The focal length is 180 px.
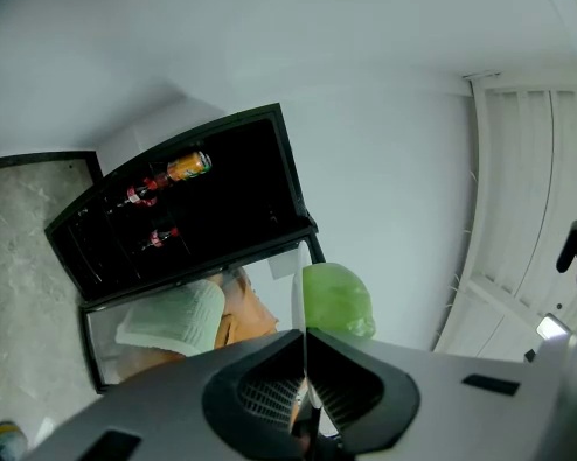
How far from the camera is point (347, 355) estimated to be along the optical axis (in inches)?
2.45

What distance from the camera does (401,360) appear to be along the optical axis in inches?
2.02

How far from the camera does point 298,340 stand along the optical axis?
8.6 centimetres

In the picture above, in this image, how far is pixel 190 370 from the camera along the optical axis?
0.050 m

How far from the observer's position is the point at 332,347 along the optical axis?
0.232 ft

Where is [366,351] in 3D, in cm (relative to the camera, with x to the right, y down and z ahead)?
(3.3, 5.2, 6.2)

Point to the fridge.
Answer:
(215, 229)

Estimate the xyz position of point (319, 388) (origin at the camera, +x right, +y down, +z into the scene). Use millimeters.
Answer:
(17, 92, 81)

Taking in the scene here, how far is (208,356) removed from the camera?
0.200 feet

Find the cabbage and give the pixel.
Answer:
[338,302]

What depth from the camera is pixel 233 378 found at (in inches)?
1.92

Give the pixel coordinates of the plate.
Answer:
(296, 287)

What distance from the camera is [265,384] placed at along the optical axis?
63 mm
